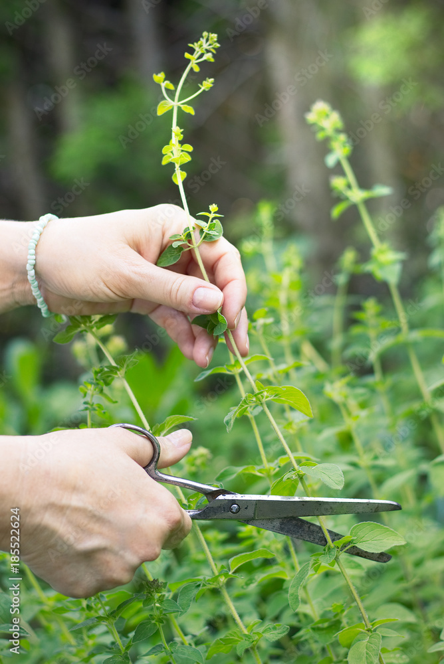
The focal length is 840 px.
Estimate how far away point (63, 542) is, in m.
0.458
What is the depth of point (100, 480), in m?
0.461
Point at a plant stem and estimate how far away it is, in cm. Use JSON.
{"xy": [302, 481], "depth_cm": 49.9}
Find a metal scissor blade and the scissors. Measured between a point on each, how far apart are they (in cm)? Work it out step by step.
Metal scissor blade: pixel (284, 506), depth ≈ 49.4 cm
Scissors: pixel (270, 507), depth ≈ 49.5 cm
Offset in the image plane ≈ 0.8 cm
Depth offset = 49.5 − 49.4 = 0.1 cm
Total distance = √(offset in the image plane² + depth offset²) = √(0.8² + 0.1²) = 0.8 cm
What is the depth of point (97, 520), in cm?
46.0
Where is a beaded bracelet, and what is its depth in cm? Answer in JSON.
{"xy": [32, 263], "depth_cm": 56.5}
